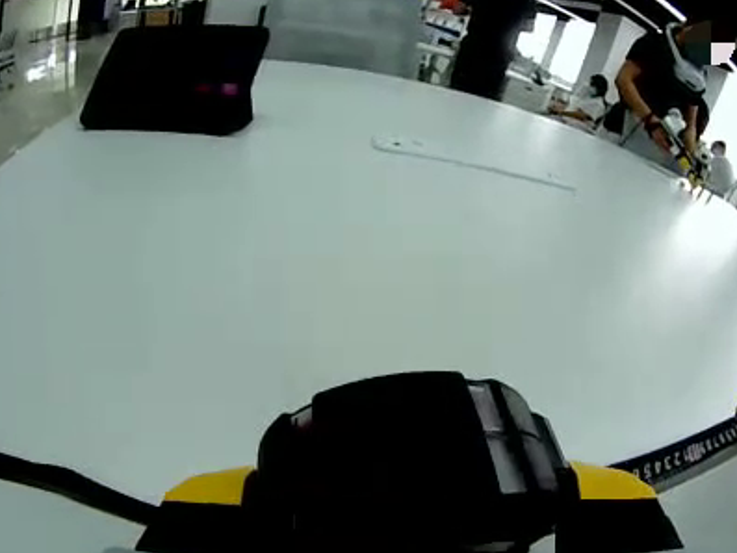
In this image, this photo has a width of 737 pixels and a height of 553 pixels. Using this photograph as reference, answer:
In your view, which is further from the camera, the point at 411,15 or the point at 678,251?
the point at 411,15

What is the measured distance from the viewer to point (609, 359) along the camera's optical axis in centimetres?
23.2

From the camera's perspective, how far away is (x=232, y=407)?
165 millimetres

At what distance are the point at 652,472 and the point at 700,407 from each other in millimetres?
105

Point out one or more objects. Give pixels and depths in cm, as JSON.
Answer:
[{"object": "tape measure case", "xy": [396, 442], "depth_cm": 7.6}, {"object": "blade", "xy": [684, 453], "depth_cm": 16.1}]

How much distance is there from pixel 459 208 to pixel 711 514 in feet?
1.095

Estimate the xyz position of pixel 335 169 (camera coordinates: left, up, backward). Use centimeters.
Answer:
(3.5, 10.6, -38.3)

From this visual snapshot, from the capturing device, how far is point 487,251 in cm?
31.2

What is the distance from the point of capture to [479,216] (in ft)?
1.194

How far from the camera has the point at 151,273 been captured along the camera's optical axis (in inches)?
8.71

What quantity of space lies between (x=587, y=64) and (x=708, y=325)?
628.7cm

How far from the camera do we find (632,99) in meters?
1.104

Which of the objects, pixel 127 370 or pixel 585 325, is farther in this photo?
pixel 585 325

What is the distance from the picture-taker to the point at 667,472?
0.502 ft

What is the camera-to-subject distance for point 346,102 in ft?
1.998

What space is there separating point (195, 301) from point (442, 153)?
0.385m

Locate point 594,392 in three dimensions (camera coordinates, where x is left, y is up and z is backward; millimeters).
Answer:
(-137, -72, -205)

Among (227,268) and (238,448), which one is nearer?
(238,448)
